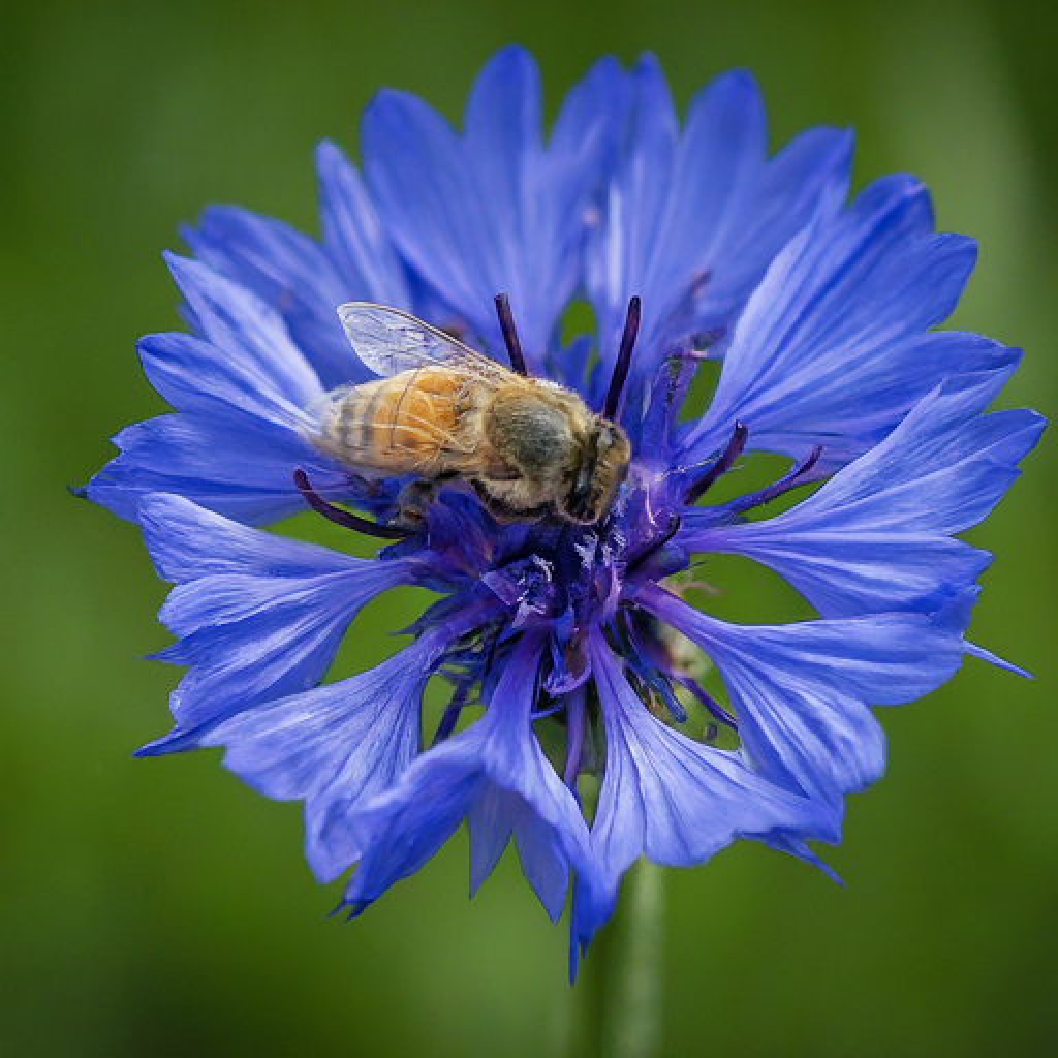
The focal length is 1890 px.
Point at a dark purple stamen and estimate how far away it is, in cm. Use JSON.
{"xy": [623, 360], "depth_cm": 8.4}
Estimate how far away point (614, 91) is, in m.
0.092
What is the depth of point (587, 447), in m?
0.077
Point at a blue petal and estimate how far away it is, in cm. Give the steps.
Position in the image: (893, 511)
Opposite edges: (687, 548), (1042, 420)
Size in the image = √((1042 − 687)² + (548 − 420)²) = 377 px
Actual size ≈ 1.5 cm
Depth = focal length × actual size ÷ size in the image = 1890 × 1.5 ÷ 377 = 7.5 cm
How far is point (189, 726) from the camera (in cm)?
7.4
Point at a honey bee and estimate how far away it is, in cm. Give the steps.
Position in the image: (468, 422)
Opposite edges: (339, 389), (616, 484)
Size in the image = √((616 − 339)² + (484 − 389)²) = 293 px
Actual size ≈ 1.2 cm
Depth = focal length × actual size ÷ size in the image = 1890 × 1.2 ÷ 293 = 7.7 cm
